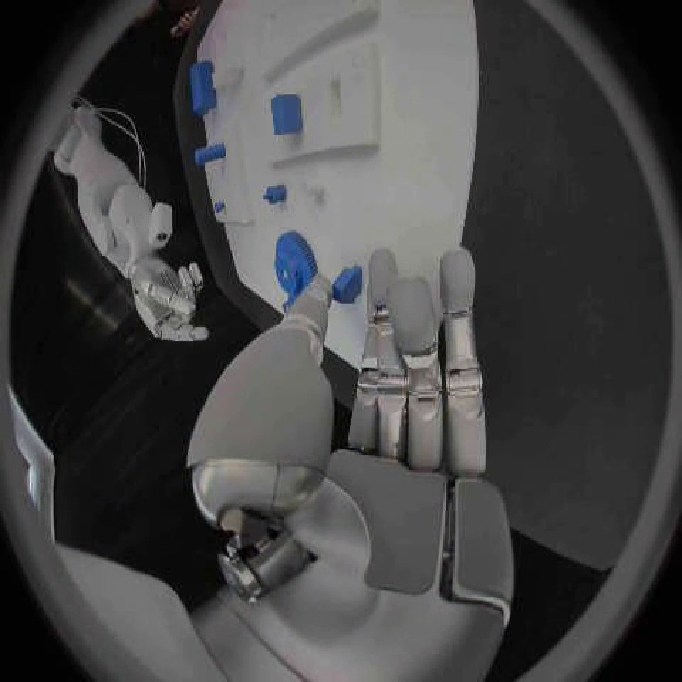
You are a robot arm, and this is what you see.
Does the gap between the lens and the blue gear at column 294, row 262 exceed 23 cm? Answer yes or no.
no
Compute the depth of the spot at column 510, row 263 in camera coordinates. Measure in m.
Roughly 0.073 m from the viewpoint.
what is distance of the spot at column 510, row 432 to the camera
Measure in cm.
Estimated at 11.3 cm.
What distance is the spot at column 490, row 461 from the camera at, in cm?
Roughly 13.5 cm from the viewpoint.
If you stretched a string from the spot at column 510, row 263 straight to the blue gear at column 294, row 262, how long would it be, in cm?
Around 16.1 cm.
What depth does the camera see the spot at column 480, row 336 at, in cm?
10.3 cm, roughly.
